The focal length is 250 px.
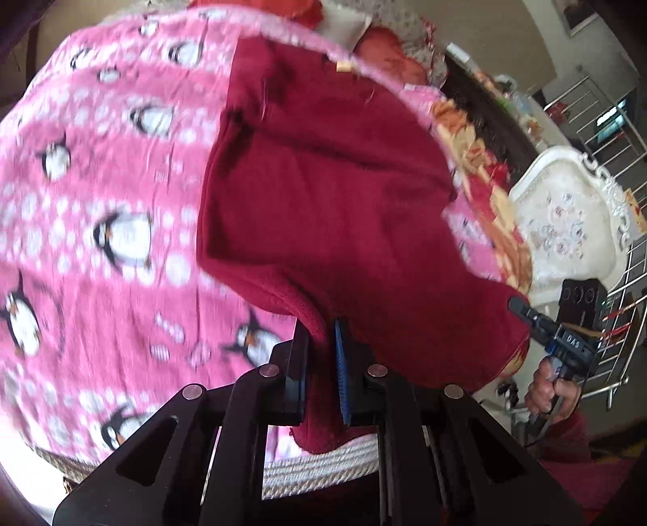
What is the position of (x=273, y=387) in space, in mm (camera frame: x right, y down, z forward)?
(-15, 40, 73)

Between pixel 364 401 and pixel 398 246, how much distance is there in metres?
0.21

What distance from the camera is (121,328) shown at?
12.2cm

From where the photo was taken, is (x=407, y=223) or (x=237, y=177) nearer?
(x=237, y=177)

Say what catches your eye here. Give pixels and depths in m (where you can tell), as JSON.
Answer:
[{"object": "dark red fleece garment", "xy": [324, 194], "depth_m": 0.245}, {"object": "pink penguin blanket", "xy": [100, 210]}]

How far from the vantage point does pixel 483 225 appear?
0.49 m

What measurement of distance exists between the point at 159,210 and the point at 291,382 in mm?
169

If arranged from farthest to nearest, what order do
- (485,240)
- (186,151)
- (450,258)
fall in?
(485,240) > (450,258) > (186,151)

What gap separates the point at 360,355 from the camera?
8.9 cm

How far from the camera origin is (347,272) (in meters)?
0.22

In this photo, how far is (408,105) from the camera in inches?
15.38

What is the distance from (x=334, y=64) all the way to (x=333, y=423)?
451 mm

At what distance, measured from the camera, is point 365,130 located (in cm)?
30.6

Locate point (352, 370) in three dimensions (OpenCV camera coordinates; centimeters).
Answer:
(1.1, 3.7, 8.1)

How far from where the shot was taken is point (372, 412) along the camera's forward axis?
6.5 cm

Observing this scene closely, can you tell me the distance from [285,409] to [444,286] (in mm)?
251

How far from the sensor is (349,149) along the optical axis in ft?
0.91

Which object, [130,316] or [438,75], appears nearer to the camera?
[130,316]
